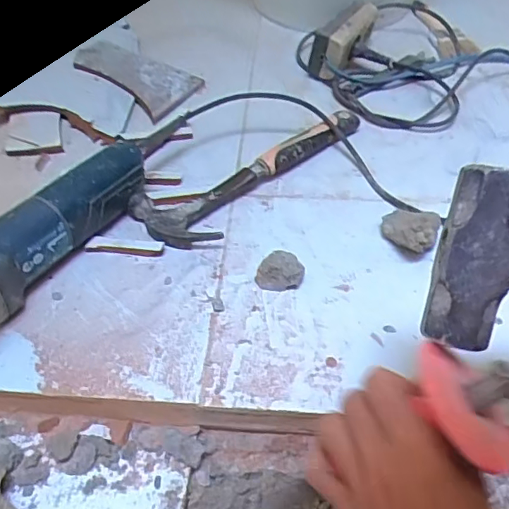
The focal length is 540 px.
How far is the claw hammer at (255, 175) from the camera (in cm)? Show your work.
Edges: (131, 215), (360, 121)
Real span across the line of sight ≈ 26.9 cm
Span in the image = √((360 − 131)² + (215 − 121)²) = 248 px
Distance = focal length × real span ÷ span in the image = 540 × 26.9 ÷ 248 = 58.6 cm
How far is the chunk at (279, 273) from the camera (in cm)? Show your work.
Edges: (256, 271), (304, 271)
Real span across the line of sight ≈ 4.5 cm
Span in the image = 304 − 256 = 48 px
Distance = focal length × real span ÷ span in the image = 540 × 4.5 ÷ 48 = 50.6 cm
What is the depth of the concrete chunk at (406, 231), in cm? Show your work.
Edges: (380, 224), (441, 224)
Real span across the line of sight ≈ 6.0 cm
Span in the image = 441 − 380 = 61 px
Distance = focal length × real span ÷ span in the image = 540 × 6.0 ÷ 61 = 53.1 cm
